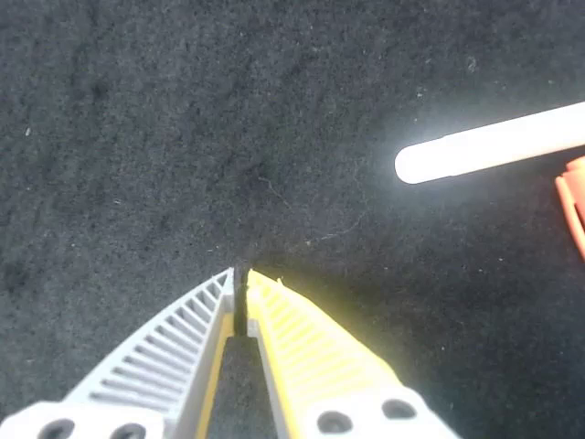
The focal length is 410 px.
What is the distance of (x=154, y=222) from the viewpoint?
0.492 feet

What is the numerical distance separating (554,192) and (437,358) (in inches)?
2.61

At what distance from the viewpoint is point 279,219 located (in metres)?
0.145

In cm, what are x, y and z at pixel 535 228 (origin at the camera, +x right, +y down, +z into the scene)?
(8.3, 0.5, 13.7)

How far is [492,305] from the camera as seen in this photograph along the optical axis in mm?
137

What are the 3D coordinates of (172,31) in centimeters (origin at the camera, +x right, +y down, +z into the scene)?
(-4.0, -6.6, 15.2)

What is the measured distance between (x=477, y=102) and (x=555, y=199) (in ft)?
0.133

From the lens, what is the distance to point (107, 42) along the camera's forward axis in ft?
0.505

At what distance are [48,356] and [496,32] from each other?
0.193 meters

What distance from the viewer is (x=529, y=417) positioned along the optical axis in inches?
5.29

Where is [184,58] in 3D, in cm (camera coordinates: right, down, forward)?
(-3.5, -5.6, 15.1)

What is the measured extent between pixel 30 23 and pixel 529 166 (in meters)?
0.185

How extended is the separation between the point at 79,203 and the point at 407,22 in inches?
5.24

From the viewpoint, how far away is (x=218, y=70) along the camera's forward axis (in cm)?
14.9

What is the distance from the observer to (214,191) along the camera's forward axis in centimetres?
14.8

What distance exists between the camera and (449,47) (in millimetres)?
141

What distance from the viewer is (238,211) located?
5.79 inches

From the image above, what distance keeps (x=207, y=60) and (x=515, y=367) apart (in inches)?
5.81
